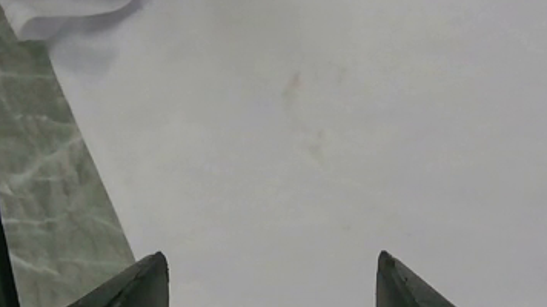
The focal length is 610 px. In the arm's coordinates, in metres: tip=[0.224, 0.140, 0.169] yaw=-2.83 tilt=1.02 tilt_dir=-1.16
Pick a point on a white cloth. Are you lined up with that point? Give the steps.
White cloth: pixel (429, 54)
Spot straight below the gripper: (333, 277)
Gap right in the picture ~ 0.051 m
Gap up in the picture ~ 0.114 m
Picture right, in the arm's axes = (cos(yaw), sin(yaw)) = (cos(-2.83), sin(-2.83)) = (-0.952, -0.307)
Picture up, in the arm's axes = (-sin(yaw), cos(yaw)) = (0.307, -0.952)
Move = gap right * picture right + gap up * picture up = 0.051 * (-0.952, -0.307) + 0.114 * (0.307, -0.952) = (-0.014, -0.124) m
Target = tip + move = (0.224, 0.140) + (-0.014, -0.124) = (0.210, 0.016) m
Length of the move = sqrt((-0.014)**2 + (-0.124)**2) = 0.125 m
Lined up (within 0.02 m)? 0.125 >= 0.02, so no
